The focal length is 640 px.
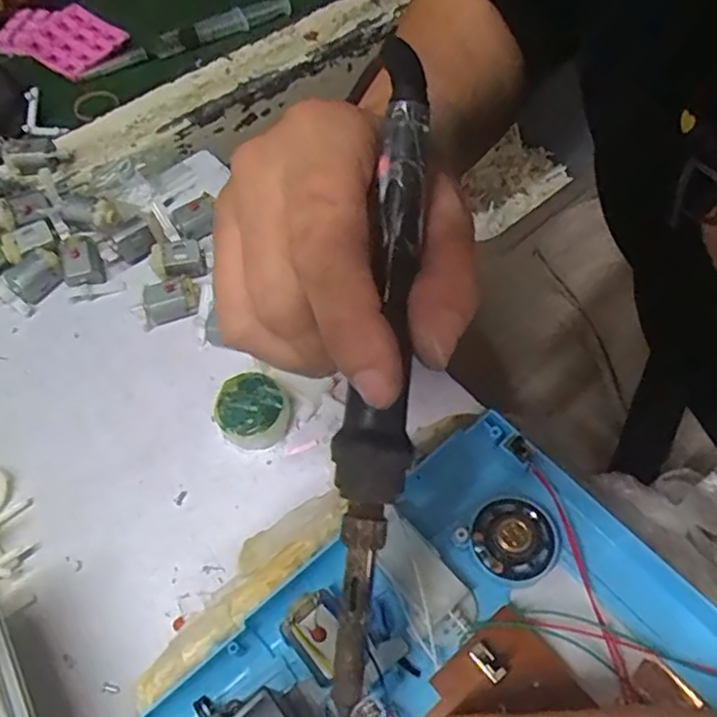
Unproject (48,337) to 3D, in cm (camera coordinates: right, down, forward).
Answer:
(-16.3, -1.1, 33.2)

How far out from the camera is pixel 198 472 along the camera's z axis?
28.9 centimetres

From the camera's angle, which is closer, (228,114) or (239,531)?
(239,531)

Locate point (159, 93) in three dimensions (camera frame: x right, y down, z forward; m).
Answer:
(-0.130, -0.172, 0.411)

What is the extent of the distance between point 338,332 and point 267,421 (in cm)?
13.4

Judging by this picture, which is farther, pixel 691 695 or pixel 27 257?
pixel 27 257

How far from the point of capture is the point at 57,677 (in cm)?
24.6

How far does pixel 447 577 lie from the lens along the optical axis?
221mm

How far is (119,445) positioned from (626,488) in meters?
0.221

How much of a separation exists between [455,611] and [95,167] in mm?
323

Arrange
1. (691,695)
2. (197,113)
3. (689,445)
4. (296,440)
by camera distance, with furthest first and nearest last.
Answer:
1. (197,113)
2. (689,445)
3. (296,440)
4. (691,695)

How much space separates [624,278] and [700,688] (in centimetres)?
22.6

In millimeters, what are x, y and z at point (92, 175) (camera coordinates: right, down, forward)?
(-160, -110, 380)

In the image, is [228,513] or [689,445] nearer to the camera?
[228,513]

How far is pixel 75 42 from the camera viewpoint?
446 millimetres

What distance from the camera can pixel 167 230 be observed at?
36.0 cm

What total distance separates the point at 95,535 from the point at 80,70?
334 millimetres

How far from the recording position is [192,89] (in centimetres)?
42.1

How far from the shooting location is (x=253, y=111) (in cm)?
42.9

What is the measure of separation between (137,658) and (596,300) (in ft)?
0.983

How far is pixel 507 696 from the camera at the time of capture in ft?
0.662

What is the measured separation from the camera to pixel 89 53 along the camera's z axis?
1.457 feet

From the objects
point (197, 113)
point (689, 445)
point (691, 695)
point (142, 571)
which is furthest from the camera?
point (197, 113)
